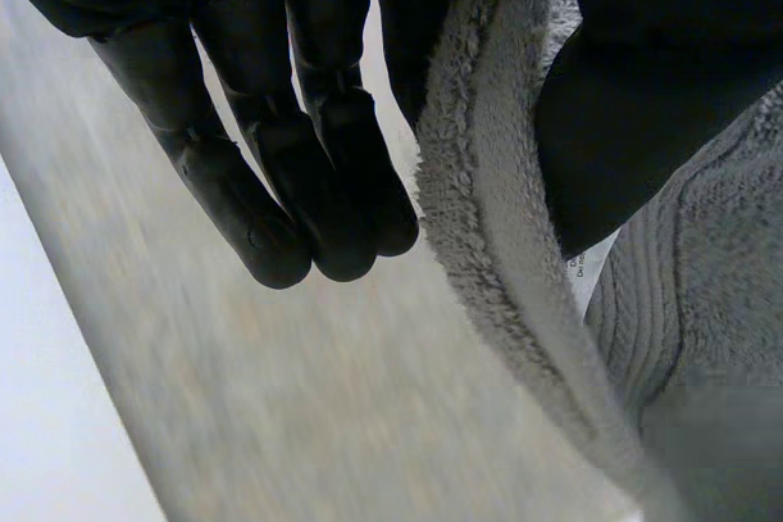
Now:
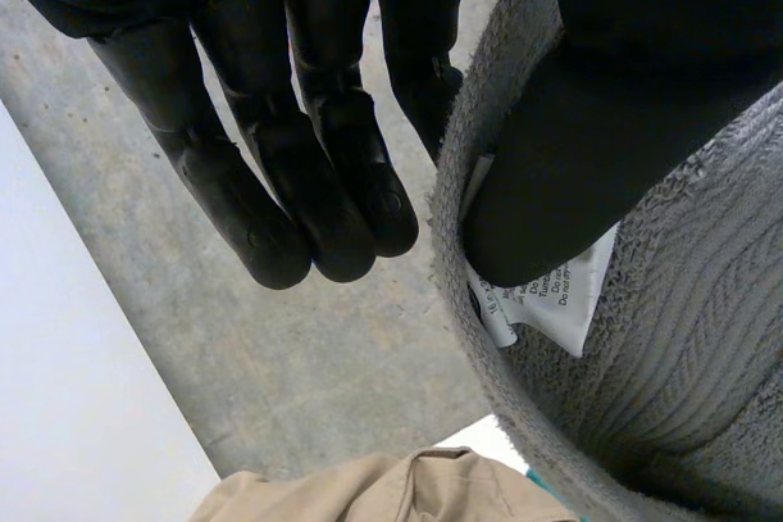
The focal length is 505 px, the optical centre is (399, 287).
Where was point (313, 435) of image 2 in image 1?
out of view
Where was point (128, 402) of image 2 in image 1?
out of view
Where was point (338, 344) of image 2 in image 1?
[370, 496]
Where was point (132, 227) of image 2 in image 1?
[157, 369]
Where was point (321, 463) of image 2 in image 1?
out of view
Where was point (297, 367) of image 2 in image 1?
out of view
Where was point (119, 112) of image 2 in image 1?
[153, 254]
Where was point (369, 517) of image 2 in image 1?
out of view
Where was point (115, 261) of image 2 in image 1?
[137, 404]
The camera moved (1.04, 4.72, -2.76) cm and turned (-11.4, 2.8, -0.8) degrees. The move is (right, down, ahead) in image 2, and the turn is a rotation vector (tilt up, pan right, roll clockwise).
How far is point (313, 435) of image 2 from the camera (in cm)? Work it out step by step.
Match in image 1: out of view, so can't triangulate
Depth ~ 61.4 cm
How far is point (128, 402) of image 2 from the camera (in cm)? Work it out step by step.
Match in image 1: out of view, so can't triangulate
Depth ~ 51.1 cm
